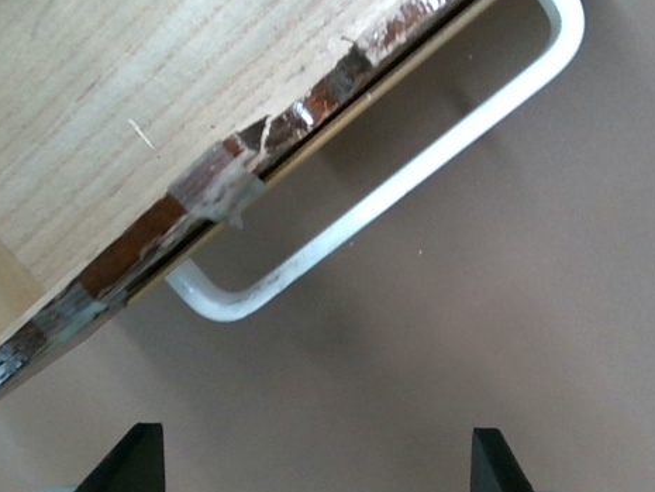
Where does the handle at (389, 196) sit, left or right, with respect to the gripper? right
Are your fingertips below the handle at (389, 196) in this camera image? yes
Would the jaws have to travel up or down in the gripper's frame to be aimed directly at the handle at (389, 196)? up
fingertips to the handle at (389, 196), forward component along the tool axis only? 3.6 centimetres
